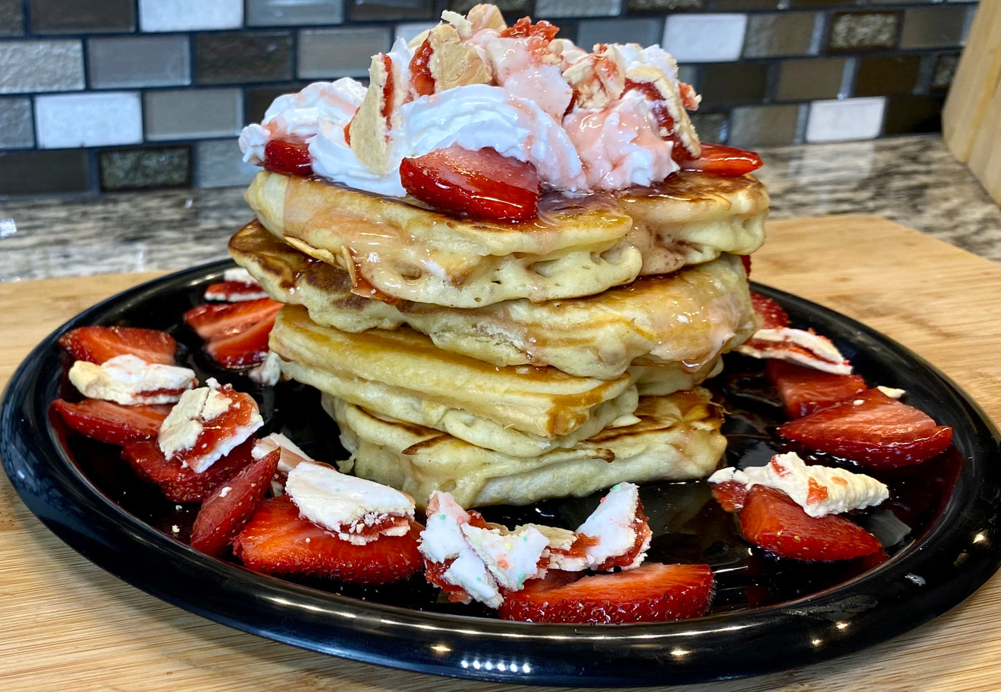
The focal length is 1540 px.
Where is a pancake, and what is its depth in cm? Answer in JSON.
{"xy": [537, 330], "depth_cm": 37.8}
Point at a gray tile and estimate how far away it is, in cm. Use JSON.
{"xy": [139, 61], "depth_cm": 60.1}
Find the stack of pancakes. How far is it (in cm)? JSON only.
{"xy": [510, 332], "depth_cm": 38.1}
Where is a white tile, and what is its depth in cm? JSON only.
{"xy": [88, 119], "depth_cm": 60.7}
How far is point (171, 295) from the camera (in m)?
0.477
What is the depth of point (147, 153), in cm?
63.1
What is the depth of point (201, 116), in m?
0.624
